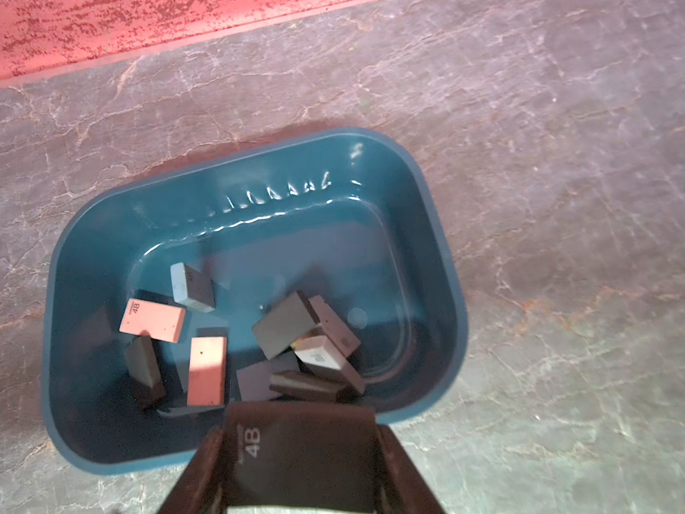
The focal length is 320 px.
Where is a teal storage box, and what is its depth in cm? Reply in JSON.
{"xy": [270, 222], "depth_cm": 26.3}
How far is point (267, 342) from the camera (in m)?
0.22
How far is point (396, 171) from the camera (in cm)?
20.5
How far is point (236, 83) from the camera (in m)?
0.32
